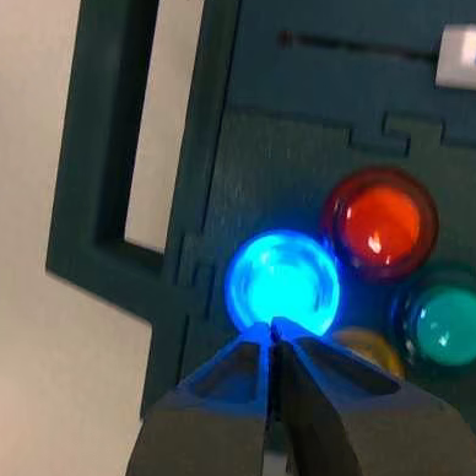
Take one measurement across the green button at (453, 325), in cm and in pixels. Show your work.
True size ≈ 2.1 cm
Opposite edges: (444, 365), (463, 289)
Size in pixels = sqrt((463 - 444)^2 + (365 - 289)^2) = 78 px
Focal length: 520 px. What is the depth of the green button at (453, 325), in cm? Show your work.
Depth = focal length * true size / size in pixels = 520 * 2.1 / 78 = 14.0 cm
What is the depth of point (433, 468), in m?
0.071
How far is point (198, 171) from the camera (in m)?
0.152
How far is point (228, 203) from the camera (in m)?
0.151
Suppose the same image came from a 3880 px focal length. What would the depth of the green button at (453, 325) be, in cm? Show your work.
Depth = focal length * true size / size in pixels = 3880 * 2.1 / 78 = 104.5 cm
